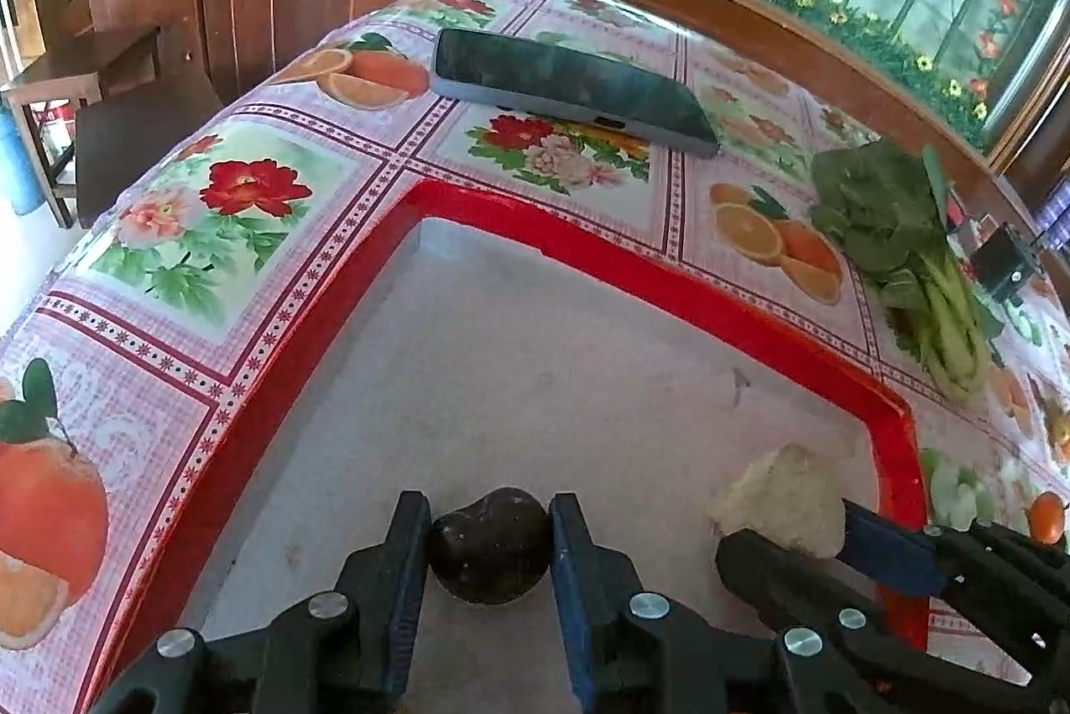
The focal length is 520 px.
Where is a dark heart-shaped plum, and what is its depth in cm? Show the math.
Location: (492, 549)
Endpoints: (437, 577), (549, 522)
Size in pixels = √((549 − 437)² + (577 − 522)²) = 125 px
True size ≈ 2.8 cm
Distance from the camera = focal length × true size ÷ size in pixels = 520 × 2.8 ÷ 125 = 11.6 cm
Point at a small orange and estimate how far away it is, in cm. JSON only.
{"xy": [743, 228], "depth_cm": 23.1}
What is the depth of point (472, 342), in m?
0.159
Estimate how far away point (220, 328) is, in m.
0.141
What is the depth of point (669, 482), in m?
0.147
